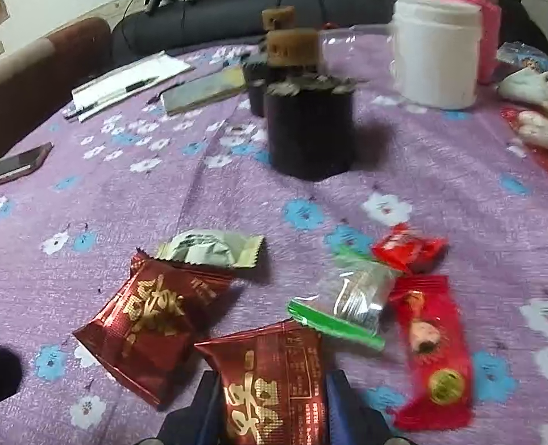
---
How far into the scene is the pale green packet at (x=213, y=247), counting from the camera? Close to 16.5 centimetres.
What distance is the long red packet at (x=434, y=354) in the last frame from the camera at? Looks like 10.8 centimetres.
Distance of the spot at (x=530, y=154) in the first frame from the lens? Somewhere near 22.1 centimetres.
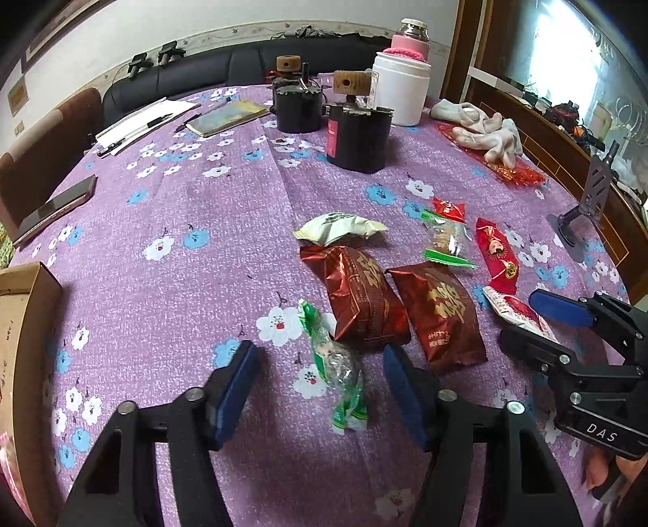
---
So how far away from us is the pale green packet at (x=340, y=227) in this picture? That's 15.0 centimetres.
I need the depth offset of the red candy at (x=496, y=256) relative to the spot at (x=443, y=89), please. I'd say -90.1 centimetres.
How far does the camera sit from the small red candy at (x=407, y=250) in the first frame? About 15.2 centimetres from the camera.
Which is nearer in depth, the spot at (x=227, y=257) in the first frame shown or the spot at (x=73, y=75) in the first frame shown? The spot at (x=227, y=257) in the first frame shown is nearer.
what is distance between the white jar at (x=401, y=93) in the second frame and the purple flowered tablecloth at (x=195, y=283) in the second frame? 33.6 centimetres
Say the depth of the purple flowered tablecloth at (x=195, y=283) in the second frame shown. Approximately 14.1 centimetres.
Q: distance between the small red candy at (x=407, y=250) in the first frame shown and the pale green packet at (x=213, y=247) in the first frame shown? Best guess: 9.1 centimetres.
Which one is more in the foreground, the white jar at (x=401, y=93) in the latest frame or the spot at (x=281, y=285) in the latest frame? It looks like the spot at (x=281, y=285) in the latest frame is nearer.
